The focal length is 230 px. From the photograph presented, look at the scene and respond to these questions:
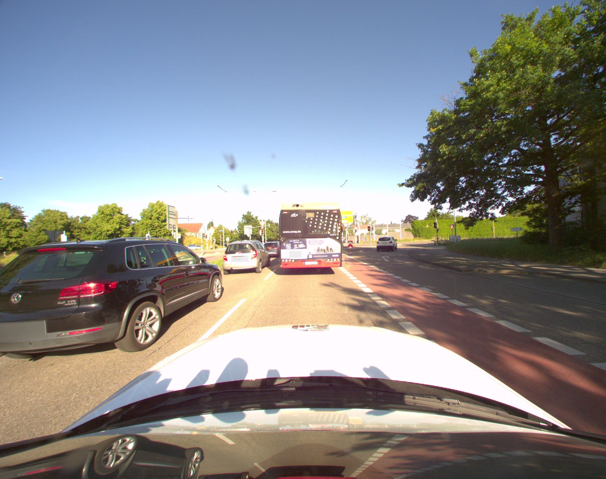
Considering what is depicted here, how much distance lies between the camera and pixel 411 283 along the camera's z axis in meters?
7.53

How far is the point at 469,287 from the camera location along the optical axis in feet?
22.8

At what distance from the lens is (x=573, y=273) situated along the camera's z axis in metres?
7.76

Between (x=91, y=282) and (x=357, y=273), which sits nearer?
(x=91, y=282)

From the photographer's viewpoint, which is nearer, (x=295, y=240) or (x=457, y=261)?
(x=295, y=240)

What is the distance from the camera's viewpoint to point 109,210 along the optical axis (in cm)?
5473

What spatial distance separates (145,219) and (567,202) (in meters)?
69.8

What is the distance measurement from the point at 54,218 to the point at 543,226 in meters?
84.9

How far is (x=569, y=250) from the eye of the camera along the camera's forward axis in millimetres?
11656

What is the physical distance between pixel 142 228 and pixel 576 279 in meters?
67.4

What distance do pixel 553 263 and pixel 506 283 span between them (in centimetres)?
467

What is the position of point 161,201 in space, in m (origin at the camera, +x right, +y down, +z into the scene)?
(-37.10, -9.32, 57.90)

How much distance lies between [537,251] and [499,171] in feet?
14.4

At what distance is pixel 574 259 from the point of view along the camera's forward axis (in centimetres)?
980

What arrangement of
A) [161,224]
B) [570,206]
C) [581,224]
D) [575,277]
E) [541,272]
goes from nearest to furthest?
[575,277]
[541,272]
[581,224]
[570,206]
[161,224]

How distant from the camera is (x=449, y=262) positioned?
1199 cm

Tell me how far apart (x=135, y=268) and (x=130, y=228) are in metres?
69.1

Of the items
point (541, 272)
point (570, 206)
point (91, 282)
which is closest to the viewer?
point (91, 282)

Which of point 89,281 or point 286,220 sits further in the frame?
point 286,220

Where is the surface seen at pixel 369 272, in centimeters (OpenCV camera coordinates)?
(276, 152, 1012)

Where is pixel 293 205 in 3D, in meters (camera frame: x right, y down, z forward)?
(-0.56, -1.31, 9.37)

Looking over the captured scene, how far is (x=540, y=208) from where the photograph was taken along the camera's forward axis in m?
15.8

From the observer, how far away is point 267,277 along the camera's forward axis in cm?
911
